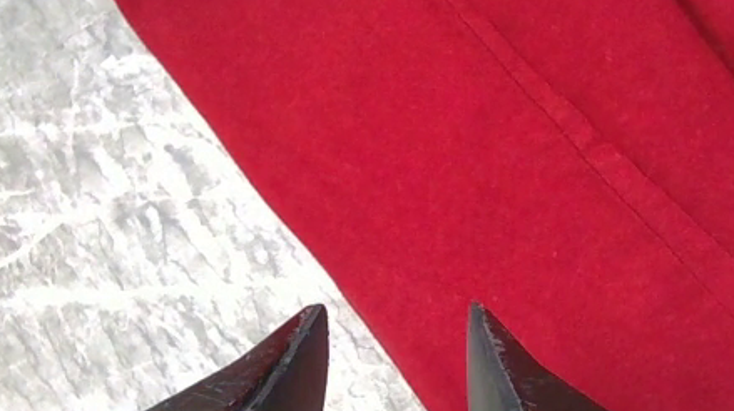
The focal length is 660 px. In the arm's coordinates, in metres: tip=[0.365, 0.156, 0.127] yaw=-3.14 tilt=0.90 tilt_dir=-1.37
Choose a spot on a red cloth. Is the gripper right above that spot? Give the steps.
Red cloth: pixel (607, 94)
Spot straight below the gripper: (475, 290)
Error right in the picture: about 0.048 m
Error up in the picture: about 0.073 m
Picture right, in the arm's axes = (cos(yaw), sin(yaw)) = (cos(-3.14), sin(-3.14)) = (-1.000, -0.002)
Picture up, in the arm's axes = (-sin(yaw), cos(yaw)) = (0.002, -1.000)
Move = error right * picture right + error up * picture up = 0.048 * (-1.000, -0.002) + 0.073 * (0.002, -1.000) = (-0.048, -0.073) m
New position = tip + move = (0.365, 0.156) + (-0.048, -0.073) = (0.317, 0.083) m
Length of the move = sqrt((-0.048)^2 + (-0.073)^2) = 0.087 m
Lined up (within 0.02 m)? 0.087 >= 0.02, so no
